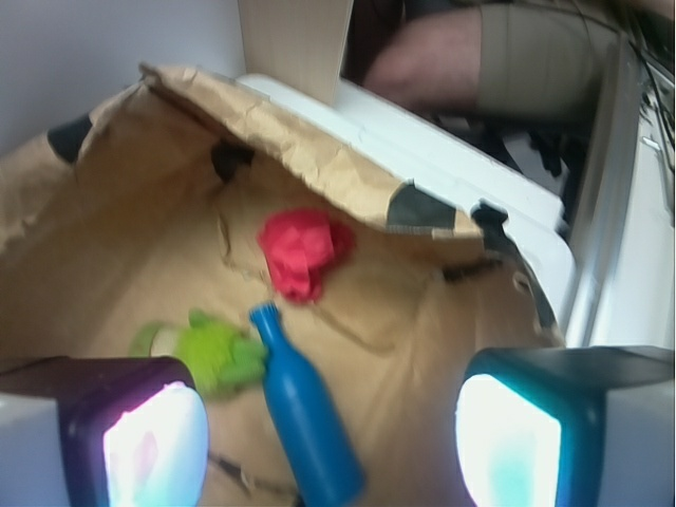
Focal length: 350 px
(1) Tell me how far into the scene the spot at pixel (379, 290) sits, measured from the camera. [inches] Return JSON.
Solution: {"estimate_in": 8.9}
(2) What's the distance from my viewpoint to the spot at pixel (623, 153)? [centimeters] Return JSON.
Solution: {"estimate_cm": 28.1}
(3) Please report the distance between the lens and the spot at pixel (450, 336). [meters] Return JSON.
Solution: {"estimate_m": 0.192}
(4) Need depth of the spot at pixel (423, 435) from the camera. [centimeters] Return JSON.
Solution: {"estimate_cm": 18.5}
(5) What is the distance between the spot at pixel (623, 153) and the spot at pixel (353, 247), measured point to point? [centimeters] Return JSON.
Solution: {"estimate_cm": 26.3}
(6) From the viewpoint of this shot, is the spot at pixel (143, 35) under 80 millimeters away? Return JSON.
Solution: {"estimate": false}
